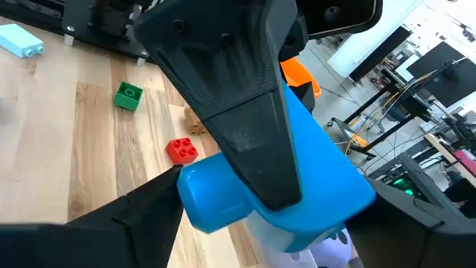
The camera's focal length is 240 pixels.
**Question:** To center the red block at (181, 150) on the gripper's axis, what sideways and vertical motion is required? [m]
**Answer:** 0.088 to the left, 0.079 down

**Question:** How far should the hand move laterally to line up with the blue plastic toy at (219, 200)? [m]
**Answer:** 0.017 to the left

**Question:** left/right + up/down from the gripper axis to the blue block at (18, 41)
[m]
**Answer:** 0.282 to the left, 0.060 up

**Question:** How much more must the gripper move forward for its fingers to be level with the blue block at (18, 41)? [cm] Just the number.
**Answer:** 22.3

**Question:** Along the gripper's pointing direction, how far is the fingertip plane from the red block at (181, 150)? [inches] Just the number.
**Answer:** 8.1

